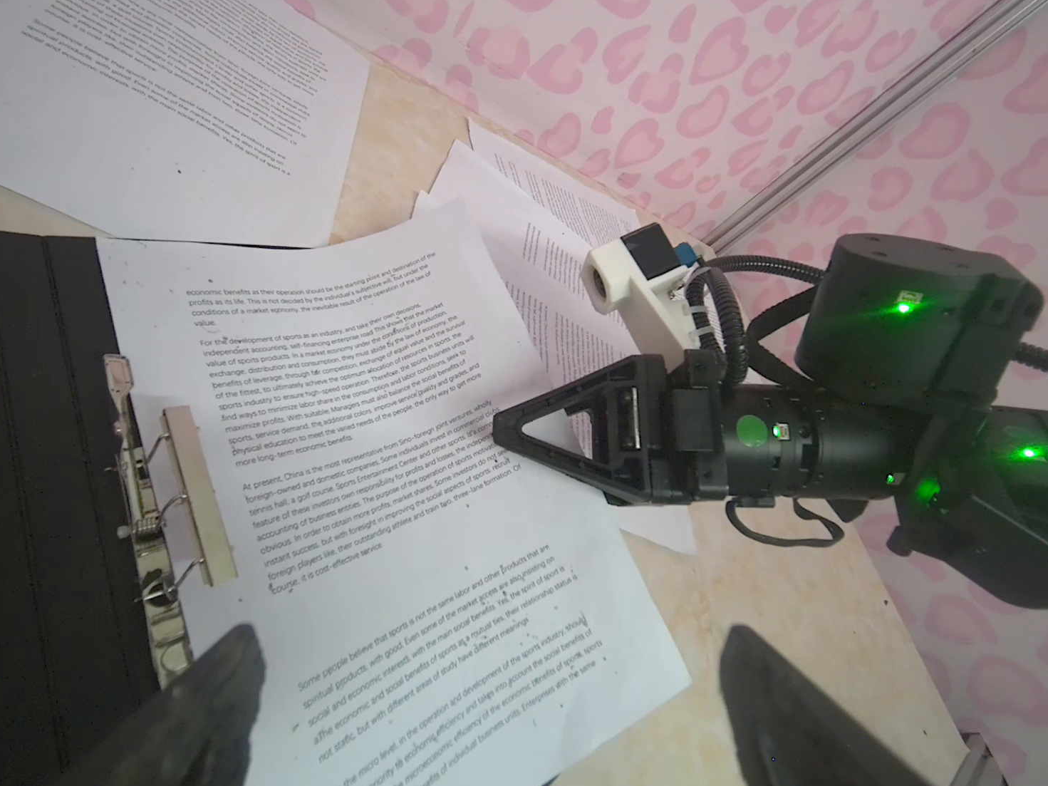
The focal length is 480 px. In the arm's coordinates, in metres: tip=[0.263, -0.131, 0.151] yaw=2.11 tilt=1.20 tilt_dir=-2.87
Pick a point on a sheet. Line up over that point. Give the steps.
Sheet: at (122, 84)
Going straight down, the gripper lands at: (272, 712)
Gap right in the image ~ -0.159 m
Gap up in the image ~ 0.279 m
Image right, in the arm's axes = (cos(yaw), sin(yaw)) = (cos(2.11), sin(2.11)) = (-0.513, 0.858)
Image up, in the arm's axes = (-sin(yaw), cos(yaw)) = (-0.858, -0.513)
Move = gap right * image right + gap up * image up = -0.159 * (-0.513, 0.858) + 0.279 * (-0.858, -0.513) = (-0.158, -0.280) m
New position = tip + move = (0.263, -0.131) + (-0.158, -0.280) = (0.105, -0.411) m
Length of the move = sqrt((-0.158)**2 + (-0.280)**2) = 0.322 m
Lined up before moving (within 0.02 m)? 0.322 >= 0.02, so no
